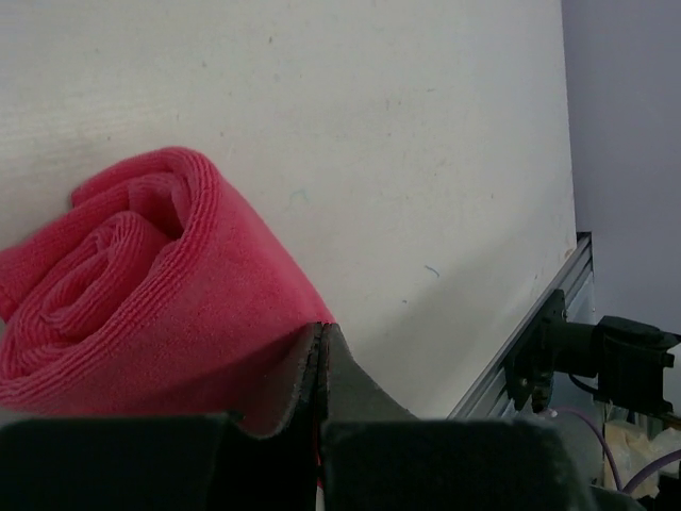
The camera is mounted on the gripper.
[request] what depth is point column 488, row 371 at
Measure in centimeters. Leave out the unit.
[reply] 42.4
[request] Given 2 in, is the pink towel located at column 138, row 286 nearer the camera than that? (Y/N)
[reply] N
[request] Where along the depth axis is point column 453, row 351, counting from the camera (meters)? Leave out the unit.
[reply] 0.371
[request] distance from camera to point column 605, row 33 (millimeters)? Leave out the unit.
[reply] 598
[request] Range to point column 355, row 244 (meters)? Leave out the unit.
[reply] 0.267
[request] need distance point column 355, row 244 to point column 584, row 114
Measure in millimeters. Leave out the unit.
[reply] 577
